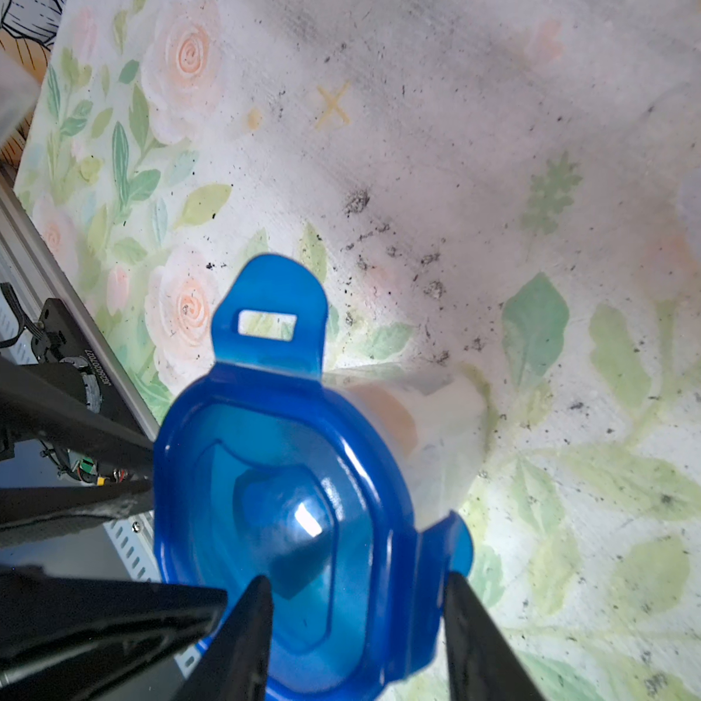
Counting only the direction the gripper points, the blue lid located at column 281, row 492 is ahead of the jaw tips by 0.8 inches.
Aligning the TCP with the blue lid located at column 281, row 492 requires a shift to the left.
